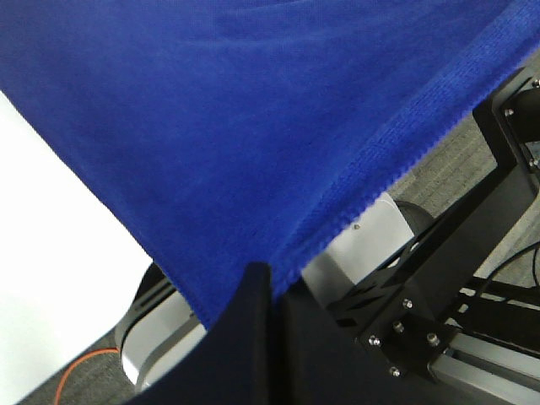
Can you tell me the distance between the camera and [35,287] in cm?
30.2

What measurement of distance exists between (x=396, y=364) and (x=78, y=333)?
0.27m

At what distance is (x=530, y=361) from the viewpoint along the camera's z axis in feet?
1.00

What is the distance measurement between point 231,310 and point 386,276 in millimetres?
431

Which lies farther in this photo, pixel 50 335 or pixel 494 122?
pixel 494 122

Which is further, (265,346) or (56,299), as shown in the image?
(56,299)

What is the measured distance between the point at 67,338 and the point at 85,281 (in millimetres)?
42

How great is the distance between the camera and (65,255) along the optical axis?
12.22 inches

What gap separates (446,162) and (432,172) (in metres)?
0.09

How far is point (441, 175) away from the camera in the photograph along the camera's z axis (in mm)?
1683

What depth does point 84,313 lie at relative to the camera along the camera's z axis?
314 mm

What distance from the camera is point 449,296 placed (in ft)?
1.60

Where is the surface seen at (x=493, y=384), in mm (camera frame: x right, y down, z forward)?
(163, 145, 304)

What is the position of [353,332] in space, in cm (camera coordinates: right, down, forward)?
(8.0, 14.0, 39.6)

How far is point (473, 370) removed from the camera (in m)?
0.32

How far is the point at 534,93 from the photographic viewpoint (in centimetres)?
45.7

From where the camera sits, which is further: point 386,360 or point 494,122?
point 494,122

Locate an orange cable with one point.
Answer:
[68, 369]
